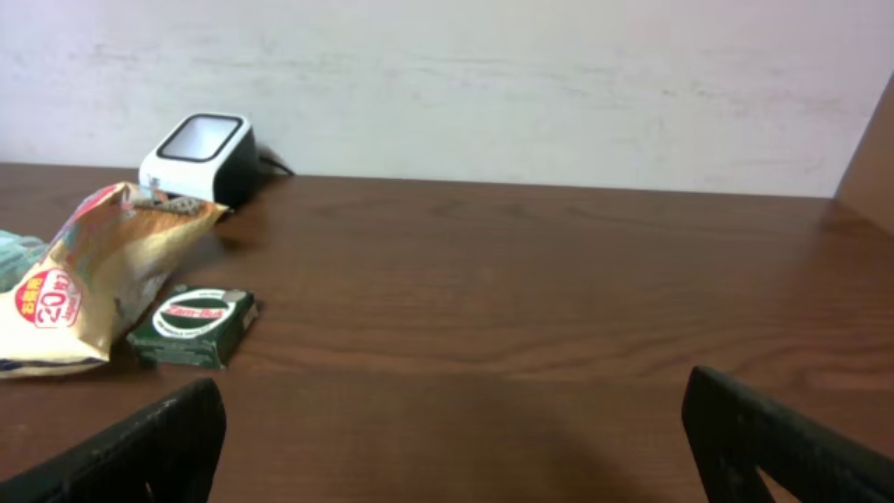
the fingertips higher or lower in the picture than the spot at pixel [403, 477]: Higher.
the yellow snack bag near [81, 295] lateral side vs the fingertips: Left.
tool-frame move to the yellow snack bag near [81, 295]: 22.8 cm left, then 7.2 cm down, then 17.1 cm forward.
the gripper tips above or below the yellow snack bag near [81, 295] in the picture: Below.
